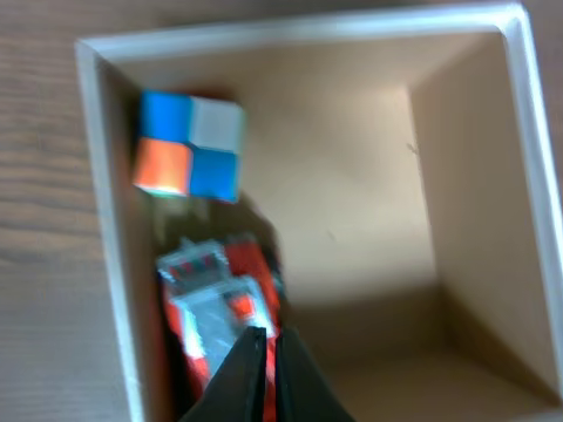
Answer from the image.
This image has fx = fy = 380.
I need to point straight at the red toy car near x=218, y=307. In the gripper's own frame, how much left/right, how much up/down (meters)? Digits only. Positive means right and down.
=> [-0.019, 0.037]
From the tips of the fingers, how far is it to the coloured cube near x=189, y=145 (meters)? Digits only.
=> 0.124
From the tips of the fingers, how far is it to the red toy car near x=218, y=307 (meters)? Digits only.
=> 0.072
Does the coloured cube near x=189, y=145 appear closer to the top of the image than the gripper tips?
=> yes
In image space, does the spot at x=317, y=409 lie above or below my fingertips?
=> below
